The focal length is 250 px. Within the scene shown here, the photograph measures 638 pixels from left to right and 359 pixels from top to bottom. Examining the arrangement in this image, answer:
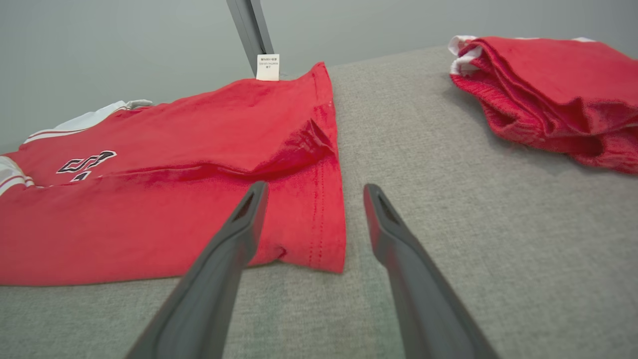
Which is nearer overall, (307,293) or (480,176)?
(307,293)

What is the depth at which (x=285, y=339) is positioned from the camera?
11.1cm

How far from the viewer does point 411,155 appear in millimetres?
175

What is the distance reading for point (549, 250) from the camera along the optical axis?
0.12 meters

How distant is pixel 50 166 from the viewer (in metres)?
0.24

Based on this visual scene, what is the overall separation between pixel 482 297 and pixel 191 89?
2.347 feet

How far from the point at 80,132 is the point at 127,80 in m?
0.41

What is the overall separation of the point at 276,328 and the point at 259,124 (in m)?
0.17

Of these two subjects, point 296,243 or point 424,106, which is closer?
point 296,243

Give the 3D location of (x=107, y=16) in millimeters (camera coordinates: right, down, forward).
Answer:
(-454, -347, 501)

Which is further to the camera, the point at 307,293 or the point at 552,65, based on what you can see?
the point at 552,65

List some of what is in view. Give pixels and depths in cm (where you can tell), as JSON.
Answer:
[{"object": "hem", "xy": [324, 214], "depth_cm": 14.4}, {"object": "pucker", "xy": [303, 144]}]

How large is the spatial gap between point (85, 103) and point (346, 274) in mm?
861

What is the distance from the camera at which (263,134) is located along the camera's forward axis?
215 millimetres

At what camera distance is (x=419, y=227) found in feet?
0.45

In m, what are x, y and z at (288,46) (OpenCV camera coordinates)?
(-0.070, -0.308, 0.571)

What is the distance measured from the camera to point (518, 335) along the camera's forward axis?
9.9 centimetres

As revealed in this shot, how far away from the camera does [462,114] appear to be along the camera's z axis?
0.653 feet
